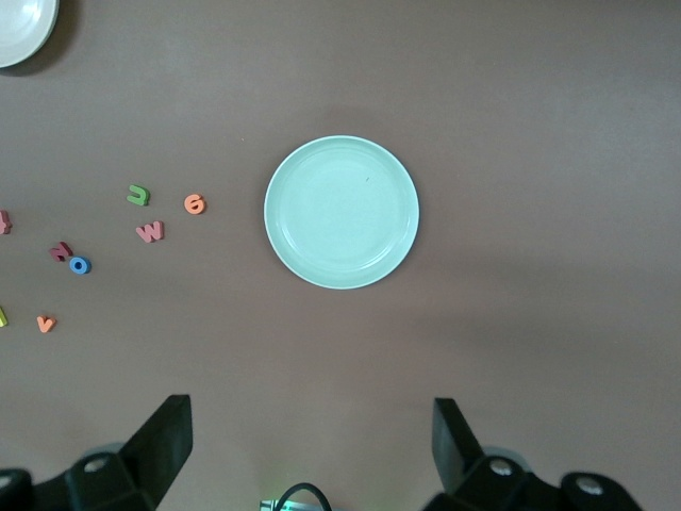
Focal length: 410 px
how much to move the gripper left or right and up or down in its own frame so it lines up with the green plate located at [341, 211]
Move the gripper 1.2cm to the right and 7.5cm up.
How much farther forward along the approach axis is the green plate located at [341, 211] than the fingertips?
About 39.6cm.
